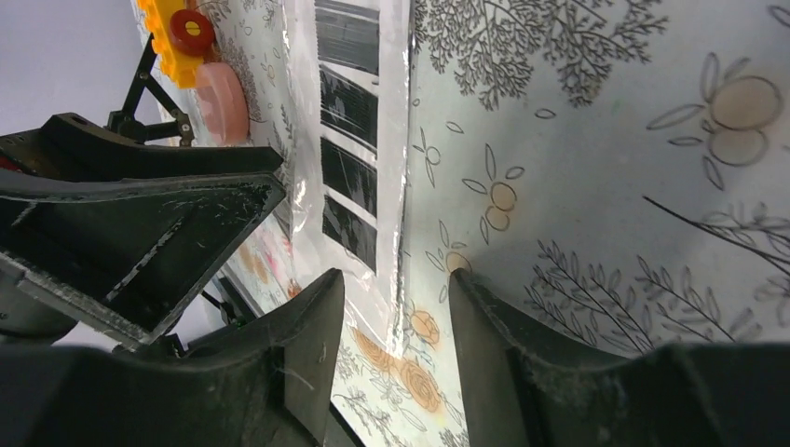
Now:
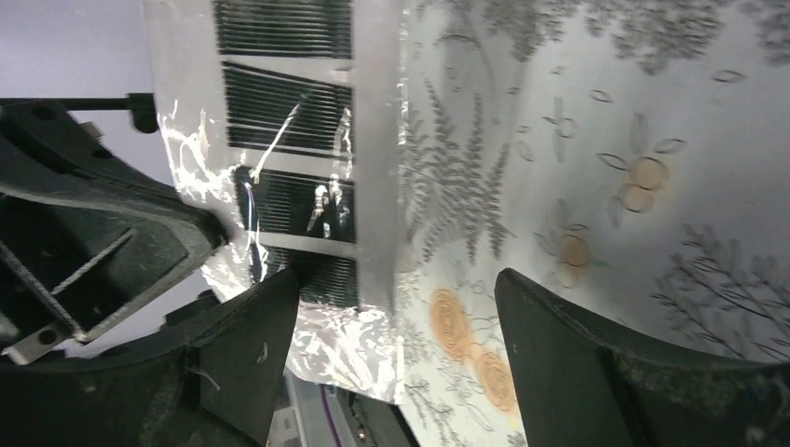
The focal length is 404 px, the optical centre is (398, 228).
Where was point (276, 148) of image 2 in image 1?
moved
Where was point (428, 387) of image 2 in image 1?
[365, 398]
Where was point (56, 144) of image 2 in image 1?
moved
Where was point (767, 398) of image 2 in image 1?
on the gripper
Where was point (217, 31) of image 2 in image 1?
moved
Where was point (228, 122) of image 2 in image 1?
moved
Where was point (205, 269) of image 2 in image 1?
moved
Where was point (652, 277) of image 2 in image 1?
[522, 286]
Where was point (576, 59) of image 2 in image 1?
[429, 92]
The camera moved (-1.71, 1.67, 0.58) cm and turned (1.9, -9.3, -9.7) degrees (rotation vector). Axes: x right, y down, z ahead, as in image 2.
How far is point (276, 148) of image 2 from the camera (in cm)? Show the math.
Match in image 1: it moved, so can't triangulate
Estimated depth ≈ 12.6 cm
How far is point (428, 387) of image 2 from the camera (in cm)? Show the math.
Match in image 1: (365, 398)
Lens distortion: small
With the camera's turn undone = (365, 398) rotated by (-1.9, 9.3, 9.7) degrees = (401, 410)
Disparity in x = 401 - 428 = -27 px
Pixels from centre = 401 - 398 = 3 px
Depth = (focal length · move right - pixels from centre · move ahead) / disparity = (404 · (-1.71) - 3 · 0.58) / (-27) = (-690.84 - 1.74) / (-27) = -692.58 / (-27) = 25.7 cm
